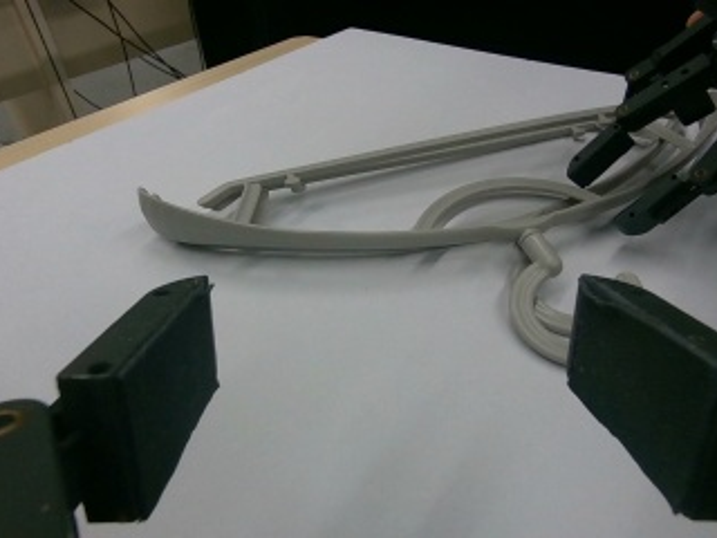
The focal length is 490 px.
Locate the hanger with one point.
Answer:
[350, 238]

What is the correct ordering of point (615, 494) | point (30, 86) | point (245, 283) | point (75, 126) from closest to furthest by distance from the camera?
point (615, 494) → point (245, 283) → point (75, 126) → point (30, 86)

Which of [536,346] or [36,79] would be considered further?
[36,79]

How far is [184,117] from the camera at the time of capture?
0.445 meters

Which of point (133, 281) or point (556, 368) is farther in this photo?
point (133, 281)

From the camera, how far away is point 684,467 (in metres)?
0.072

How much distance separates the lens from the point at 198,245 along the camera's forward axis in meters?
0.300

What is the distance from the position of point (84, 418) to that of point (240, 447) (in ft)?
0.462

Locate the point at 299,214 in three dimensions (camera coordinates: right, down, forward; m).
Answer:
(-0.040, -0.037, 0.324)

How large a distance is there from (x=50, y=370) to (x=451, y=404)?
7.42 inches

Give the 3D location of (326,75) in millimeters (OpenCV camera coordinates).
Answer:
(-35, -207, 515)

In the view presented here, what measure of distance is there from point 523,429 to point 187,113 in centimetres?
40.2

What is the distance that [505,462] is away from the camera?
0.190 meters

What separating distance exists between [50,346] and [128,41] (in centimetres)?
157.6

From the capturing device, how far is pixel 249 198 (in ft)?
0.977

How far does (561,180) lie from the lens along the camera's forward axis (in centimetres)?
34.6

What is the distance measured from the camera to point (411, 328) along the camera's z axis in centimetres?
24.4

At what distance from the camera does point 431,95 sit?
0.465 metres
